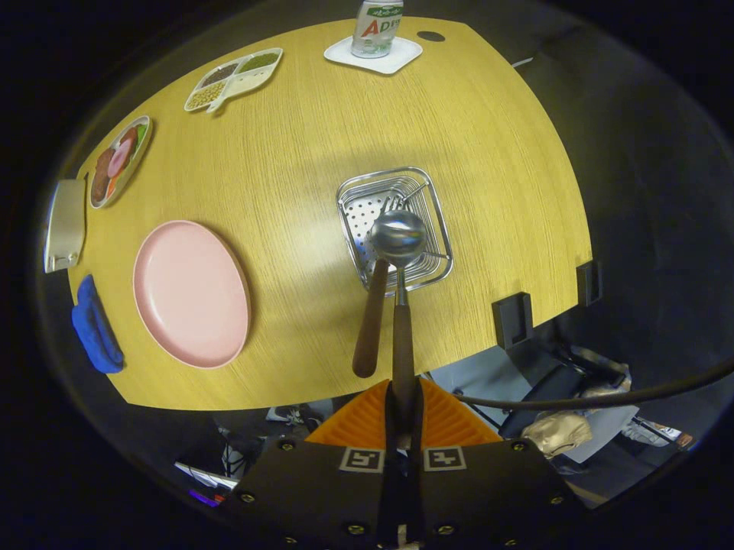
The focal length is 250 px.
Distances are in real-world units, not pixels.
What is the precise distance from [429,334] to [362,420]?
0.231 metres

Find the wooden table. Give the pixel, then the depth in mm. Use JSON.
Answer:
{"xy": [310, 137], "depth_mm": 269}

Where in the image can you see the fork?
(370, 321)

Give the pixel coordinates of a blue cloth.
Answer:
(96, 325)

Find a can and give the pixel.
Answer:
(378, 28)

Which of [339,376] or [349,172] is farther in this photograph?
[339,376]

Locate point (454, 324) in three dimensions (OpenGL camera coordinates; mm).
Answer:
(113, -74, -308)

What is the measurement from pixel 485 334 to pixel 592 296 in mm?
237

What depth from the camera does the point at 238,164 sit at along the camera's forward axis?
0.874 ft

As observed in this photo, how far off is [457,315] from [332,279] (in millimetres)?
167

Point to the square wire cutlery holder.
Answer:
(436, 214)

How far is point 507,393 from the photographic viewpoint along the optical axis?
4.004ft

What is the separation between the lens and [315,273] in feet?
0.950

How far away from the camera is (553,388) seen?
0.720 metres

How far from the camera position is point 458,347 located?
313 millimetres

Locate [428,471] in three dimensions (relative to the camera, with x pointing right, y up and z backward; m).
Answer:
(0.015, -0.068, -0.051)

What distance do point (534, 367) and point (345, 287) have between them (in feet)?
4.918

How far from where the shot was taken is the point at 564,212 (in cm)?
30.0

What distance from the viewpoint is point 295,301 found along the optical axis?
0.292 meters

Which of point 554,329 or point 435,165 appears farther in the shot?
point 554,329

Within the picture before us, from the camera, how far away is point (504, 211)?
0.294 meters

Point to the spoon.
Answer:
(399, 235)
